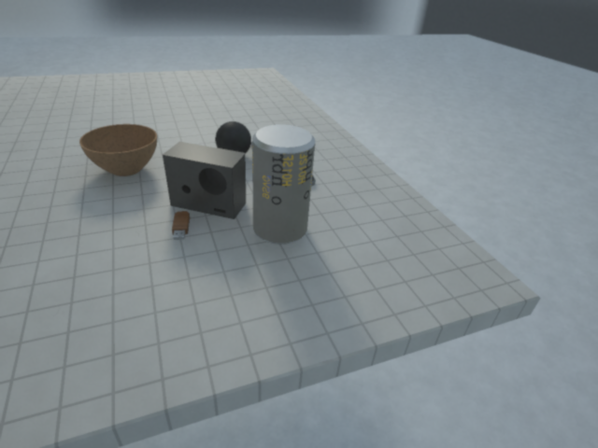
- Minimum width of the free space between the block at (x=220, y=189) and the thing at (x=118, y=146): 2.3 in
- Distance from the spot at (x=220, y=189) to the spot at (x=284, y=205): 4.3 in
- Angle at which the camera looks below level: 36 degrees
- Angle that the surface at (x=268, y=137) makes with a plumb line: 90 degrees
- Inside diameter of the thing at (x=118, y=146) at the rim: 3.8 in
